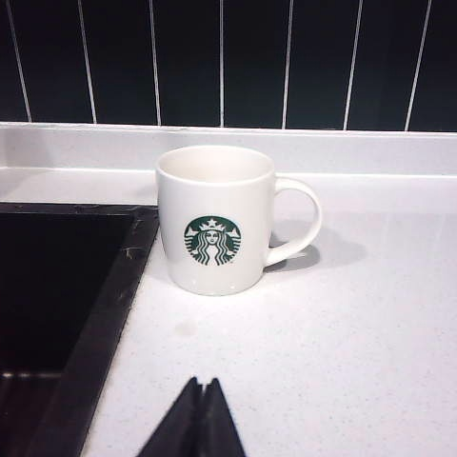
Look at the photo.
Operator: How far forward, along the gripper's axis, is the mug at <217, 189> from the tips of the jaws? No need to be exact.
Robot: 7 in.
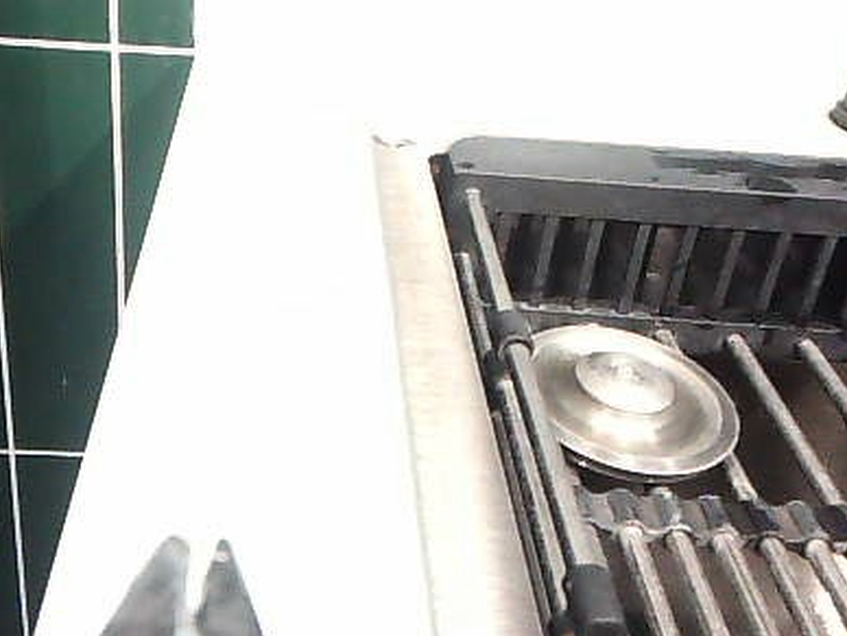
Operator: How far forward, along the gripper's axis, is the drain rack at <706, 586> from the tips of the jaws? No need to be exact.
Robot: 6 in.
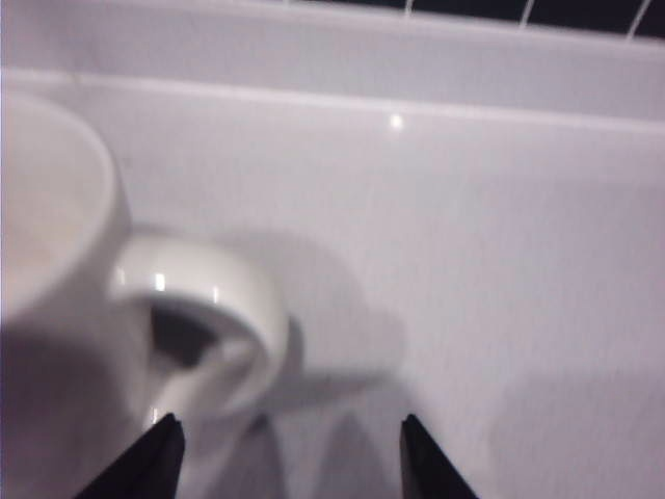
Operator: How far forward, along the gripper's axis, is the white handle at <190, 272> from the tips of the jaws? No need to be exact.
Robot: 1 in.
